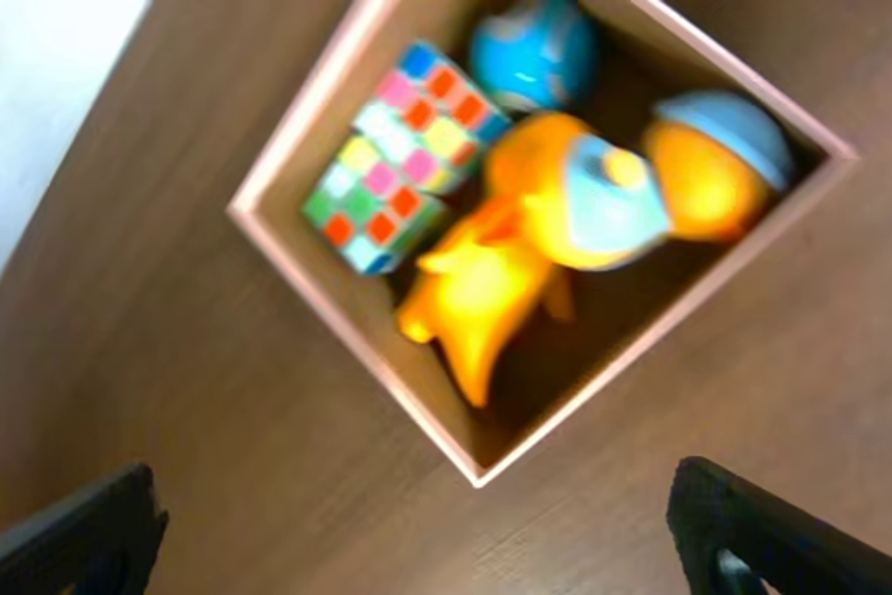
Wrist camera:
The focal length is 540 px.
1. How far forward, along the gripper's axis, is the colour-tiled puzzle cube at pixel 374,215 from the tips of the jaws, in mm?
Close to 216 mm.
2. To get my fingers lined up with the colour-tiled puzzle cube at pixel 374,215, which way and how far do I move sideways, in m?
That's 0.025 m left.
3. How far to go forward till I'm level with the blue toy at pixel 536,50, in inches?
Something like 8.2 in.
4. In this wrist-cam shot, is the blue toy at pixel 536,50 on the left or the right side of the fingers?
Going by the photo, right.
